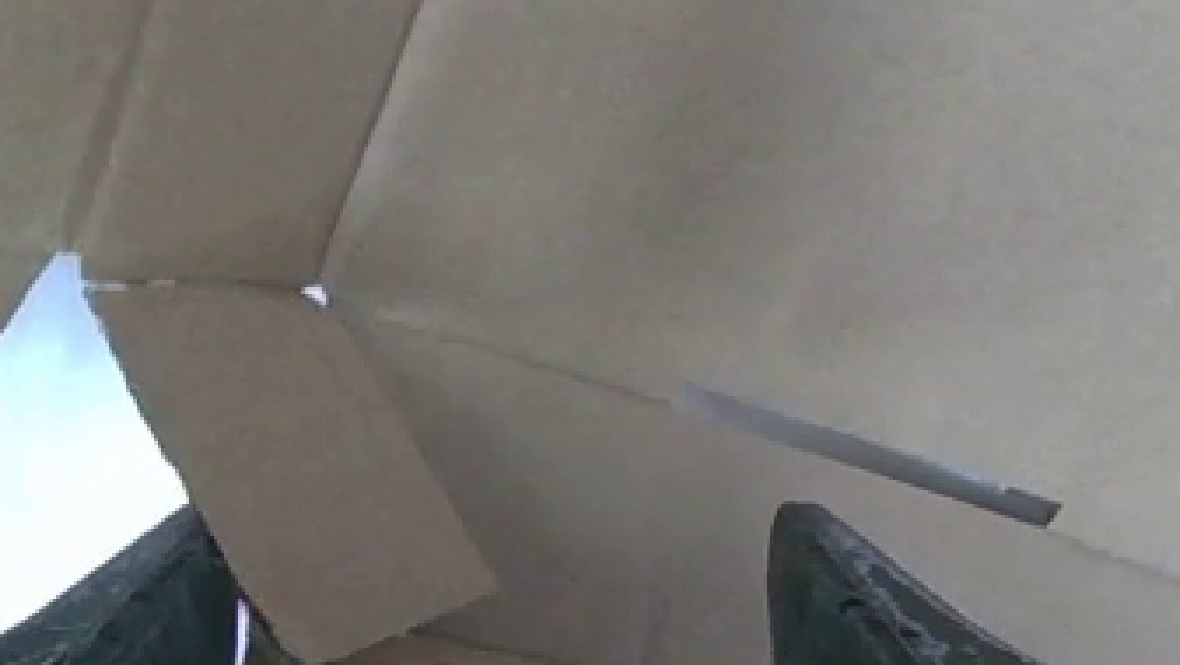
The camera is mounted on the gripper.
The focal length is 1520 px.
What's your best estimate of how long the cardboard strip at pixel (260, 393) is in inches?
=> Approx. 1.5 in
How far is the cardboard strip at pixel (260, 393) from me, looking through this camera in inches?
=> Approx. 5.6 in
